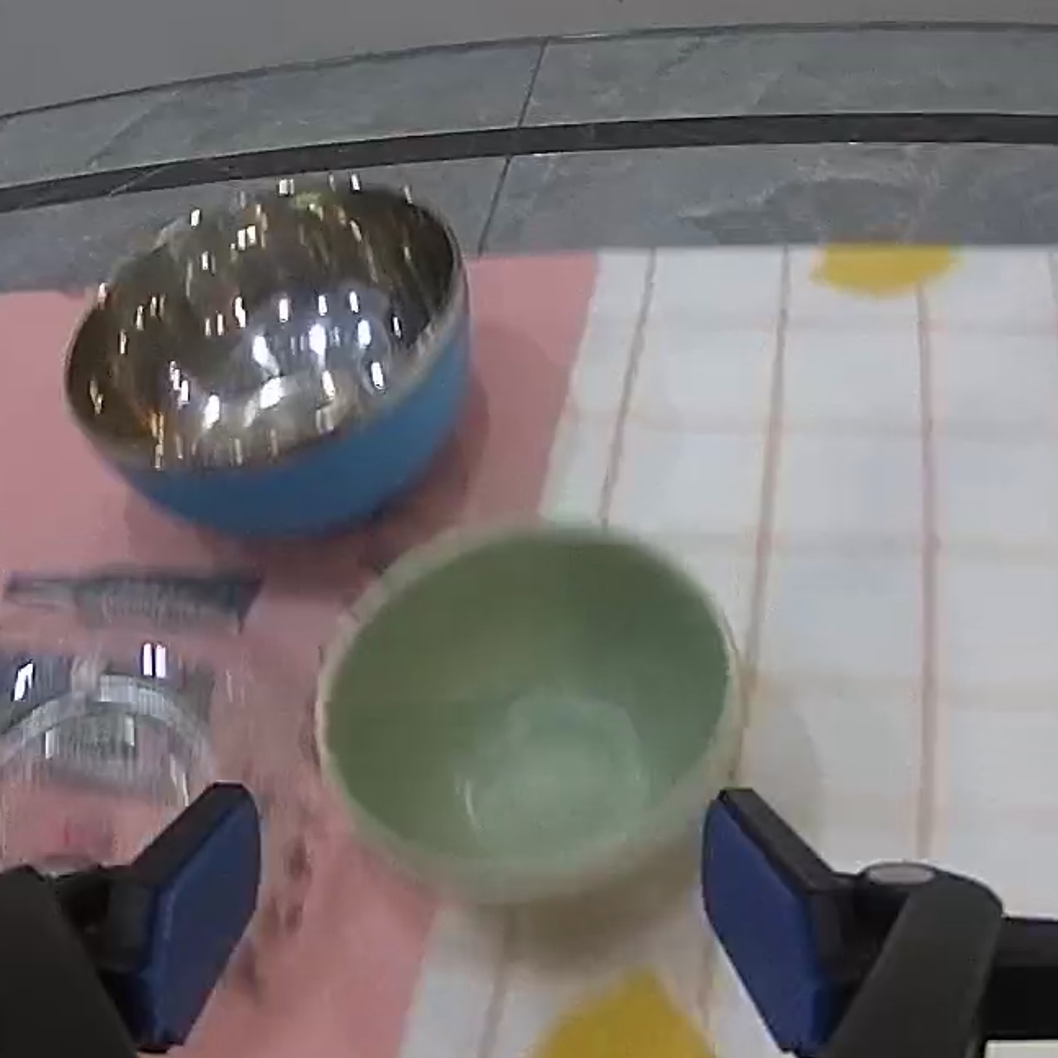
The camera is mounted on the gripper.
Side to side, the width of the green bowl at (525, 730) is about 3.9 inches.
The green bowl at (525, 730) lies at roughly 12.6 inches from the camera.
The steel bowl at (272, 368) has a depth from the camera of 15.9 inches.
